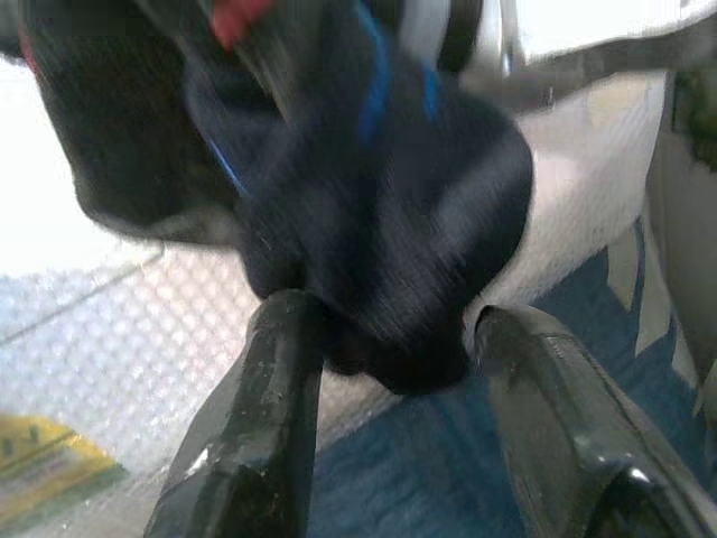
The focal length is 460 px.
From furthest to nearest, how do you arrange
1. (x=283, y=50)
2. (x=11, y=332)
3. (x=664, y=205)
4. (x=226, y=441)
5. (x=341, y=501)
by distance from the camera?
(x=664, y=205)
(x=341, y=501)
(x=11, y=332)
(x=283, y=50)
(x=226, y=441)

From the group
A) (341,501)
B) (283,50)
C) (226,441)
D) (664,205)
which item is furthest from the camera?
(664,205)

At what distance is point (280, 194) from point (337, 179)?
0.012 m

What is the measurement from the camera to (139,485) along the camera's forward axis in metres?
0.250

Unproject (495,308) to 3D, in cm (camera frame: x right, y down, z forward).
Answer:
(2.7, 0.8, 9.1)

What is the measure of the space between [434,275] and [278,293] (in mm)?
30

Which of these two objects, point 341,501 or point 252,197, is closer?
point 252,197

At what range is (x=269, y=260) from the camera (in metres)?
0.095

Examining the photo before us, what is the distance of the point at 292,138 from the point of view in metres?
0.085

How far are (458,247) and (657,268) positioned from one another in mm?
389

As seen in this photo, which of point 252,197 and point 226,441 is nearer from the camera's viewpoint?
point 226,441

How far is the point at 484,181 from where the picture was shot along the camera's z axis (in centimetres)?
9.1

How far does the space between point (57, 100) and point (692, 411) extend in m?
0.542

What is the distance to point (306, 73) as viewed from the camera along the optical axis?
0.082 m

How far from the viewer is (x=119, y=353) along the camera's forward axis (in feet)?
0.706

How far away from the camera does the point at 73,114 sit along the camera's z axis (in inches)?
4.28

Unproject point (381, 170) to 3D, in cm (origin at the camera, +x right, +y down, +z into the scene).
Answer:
(0.4, -1.9, 8.8)

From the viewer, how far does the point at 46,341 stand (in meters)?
0.202

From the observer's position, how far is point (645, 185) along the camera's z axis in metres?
0.355

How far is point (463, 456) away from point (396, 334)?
0.278 meters

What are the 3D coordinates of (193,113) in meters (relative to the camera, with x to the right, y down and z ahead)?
(-0.037, -0.034, 0.099)

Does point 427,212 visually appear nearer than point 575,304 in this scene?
Yes
